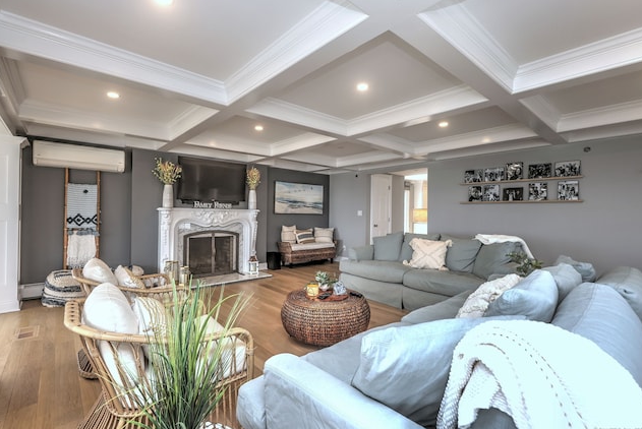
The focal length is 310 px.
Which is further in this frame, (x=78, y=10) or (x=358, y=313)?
(x=358, y=313)

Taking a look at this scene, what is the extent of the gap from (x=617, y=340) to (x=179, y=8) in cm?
266

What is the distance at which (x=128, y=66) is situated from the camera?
98.1 inches

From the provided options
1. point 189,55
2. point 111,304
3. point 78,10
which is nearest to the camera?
point 111,304

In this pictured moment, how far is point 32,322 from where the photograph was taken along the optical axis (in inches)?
133

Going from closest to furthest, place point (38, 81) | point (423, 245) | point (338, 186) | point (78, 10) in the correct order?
point (78, 10)
point (38, 81)
point (423, 245)
point (338, 186)

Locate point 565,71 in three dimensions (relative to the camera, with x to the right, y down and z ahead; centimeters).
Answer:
(195, -114, 247)

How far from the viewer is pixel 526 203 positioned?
16.2 ft

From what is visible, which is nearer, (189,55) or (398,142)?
(189,55)

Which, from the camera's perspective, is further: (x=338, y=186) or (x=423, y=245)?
(x=338, y=186)

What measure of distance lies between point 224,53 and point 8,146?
3195mm

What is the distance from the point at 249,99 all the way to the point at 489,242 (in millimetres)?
3382

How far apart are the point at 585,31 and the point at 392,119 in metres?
1.85

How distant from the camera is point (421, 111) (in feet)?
11.2

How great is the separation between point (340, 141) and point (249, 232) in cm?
266

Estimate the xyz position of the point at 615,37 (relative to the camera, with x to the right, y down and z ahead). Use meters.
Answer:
(2.09, -1.26, 2.19)

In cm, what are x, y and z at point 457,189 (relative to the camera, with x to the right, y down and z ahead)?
(255, -47, 577)

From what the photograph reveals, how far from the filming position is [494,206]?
5.26 m

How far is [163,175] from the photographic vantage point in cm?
523

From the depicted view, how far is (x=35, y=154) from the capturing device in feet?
13.8

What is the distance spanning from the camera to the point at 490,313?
4.33ft

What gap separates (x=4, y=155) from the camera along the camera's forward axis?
3.63m

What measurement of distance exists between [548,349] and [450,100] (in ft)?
9.73
